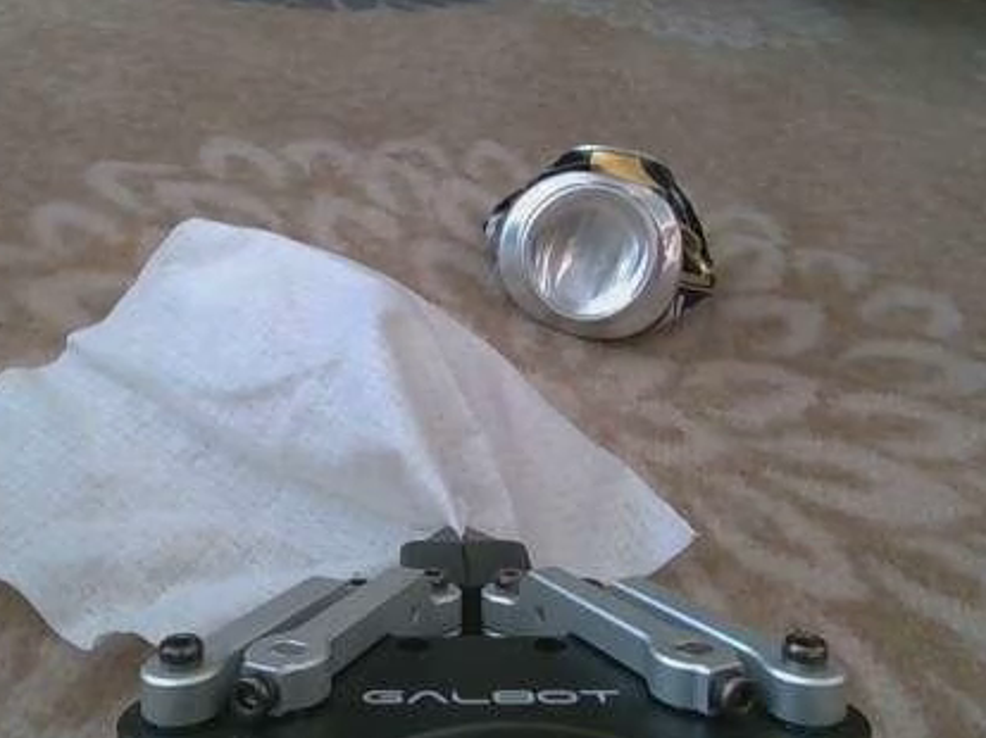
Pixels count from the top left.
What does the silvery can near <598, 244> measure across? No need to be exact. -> 78 millimeters
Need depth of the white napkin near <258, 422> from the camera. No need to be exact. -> 259 millimeters
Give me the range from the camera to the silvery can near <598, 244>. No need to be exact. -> 339 millimeters
